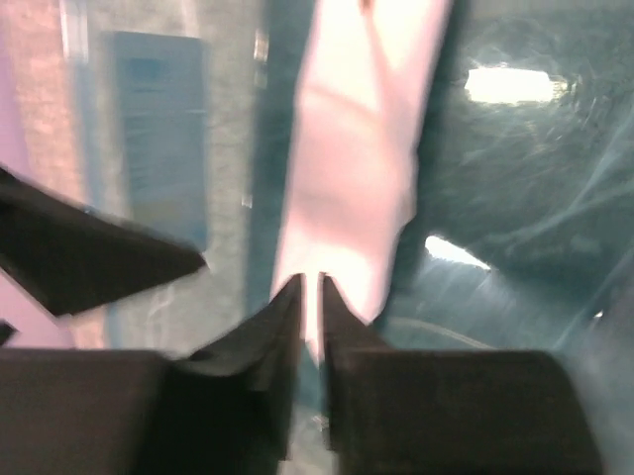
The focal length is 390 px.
**In this picture, how far from the camera is the point at (344, 321)? Tell me briefly.**
Looks like 9.7cm.

**What's the range from the camera to the point at (264, 297)? Answer in a sentence.**
It's 26.7cm away.

**Please tell me the depth of the point at (614, 219) as seen from the camera. Tell me briefly.**
12.6cm or so.

**Compute the depth of the point at (414, 198) in camera coordinates. Answer in a sentence.**
I'd say 17.3cm.

**How much distance lies between the point at (344, 321) and the point at (614, 219), point to point? Answer in a sentence.**
The distance is about 9.8cm.

